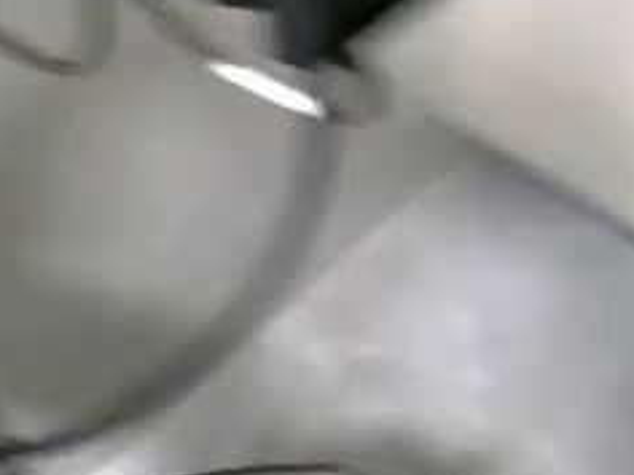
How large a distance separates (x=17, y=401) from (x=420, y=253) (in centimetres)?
47.5

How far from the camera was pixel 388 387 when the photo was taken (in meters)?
0.942

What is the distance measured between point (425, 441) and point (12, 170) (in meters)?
0.478

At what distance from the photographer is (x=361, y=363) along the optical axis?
0.969m

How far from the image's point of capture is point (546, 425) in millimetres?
862

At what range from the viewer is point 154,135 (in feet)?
2.657

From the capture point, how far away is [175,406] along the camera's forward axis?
3.325 ft

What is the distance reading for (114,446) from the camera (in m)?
0.990

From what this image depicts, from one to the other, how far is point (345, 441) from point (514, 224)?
31.0 cm

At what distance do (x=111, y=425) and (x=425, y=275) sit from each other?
15.49 inches

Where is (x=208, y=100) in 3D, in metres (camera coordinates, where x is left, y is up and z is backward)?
(0.103, 0.126, -0.830)

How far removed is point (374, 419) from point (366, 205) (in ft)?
0.826

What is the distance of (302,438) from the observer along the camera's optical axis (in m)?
0.939

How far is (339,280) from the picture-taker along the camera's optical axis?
3.417ft

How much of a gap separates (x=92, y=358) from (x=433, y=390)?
1.176 ft

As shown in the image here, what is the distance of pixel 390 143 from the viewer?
39.60 inches

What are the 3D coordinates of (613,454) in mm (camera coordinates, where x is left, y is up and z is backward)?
(-274, -203, -827)

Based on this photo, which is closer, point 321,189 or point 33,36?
point 33,36

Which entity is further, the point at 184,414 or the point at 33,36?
the point at 184,414

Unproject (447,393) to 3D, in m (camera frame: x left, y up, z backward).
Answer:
(-0.133, -0.162, -0.915)
